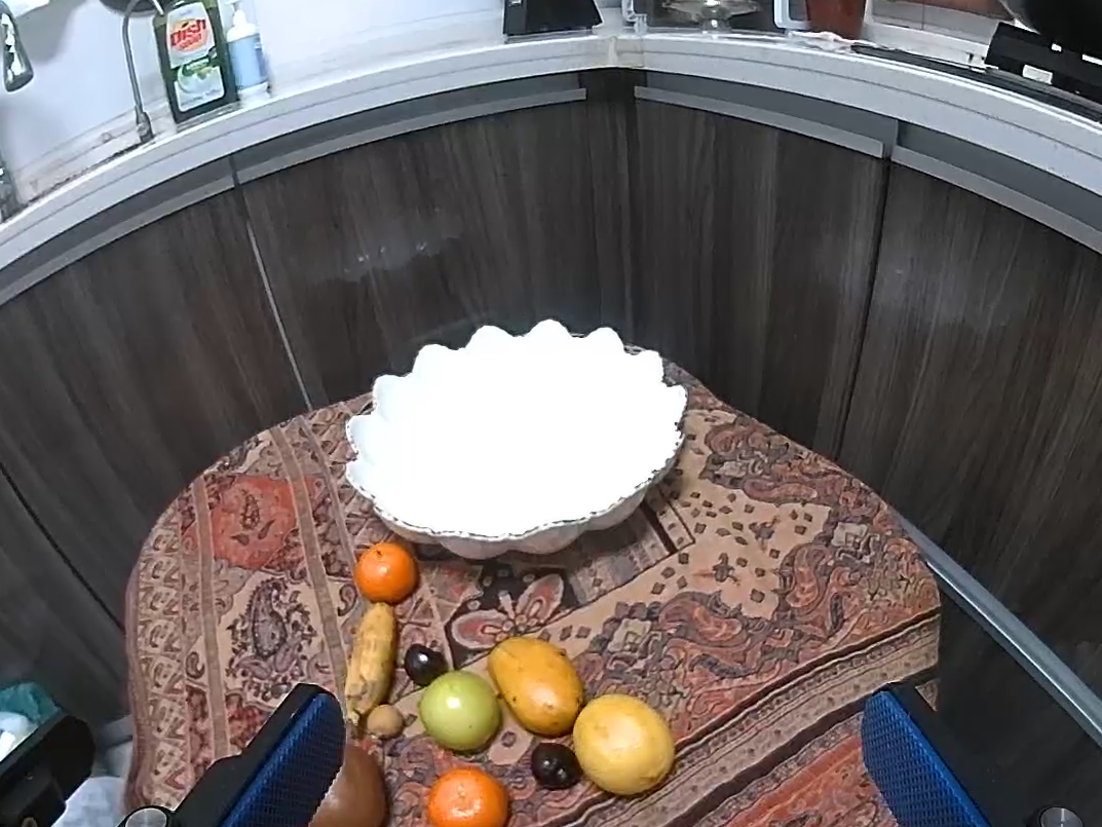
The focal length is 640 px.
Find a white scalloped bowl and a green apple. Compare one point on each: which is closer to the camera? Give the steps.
White scalloped bowl: at (532, 442), depth ≈ 57.9 cm
Green apple: at (458, 711), depth ≈ 35.3 cm
Depths: 35.3 < 57.9
Closer to the camera: green apple
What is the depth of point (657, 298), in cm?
77.6
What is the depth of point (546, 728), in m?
0.366
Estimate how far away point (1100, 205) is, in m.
0.264
